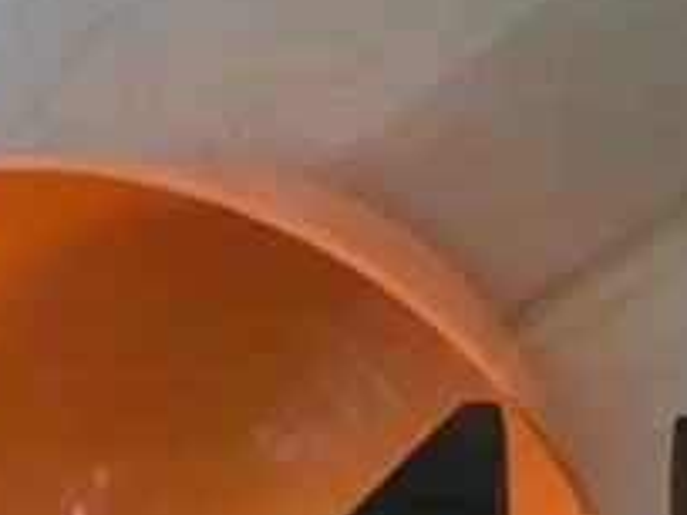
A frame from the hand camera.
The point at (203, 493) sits 171mm from the camera.
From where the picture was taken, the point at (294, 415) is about 163mm away.
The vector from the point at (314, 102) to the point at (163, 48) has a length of 21mm.
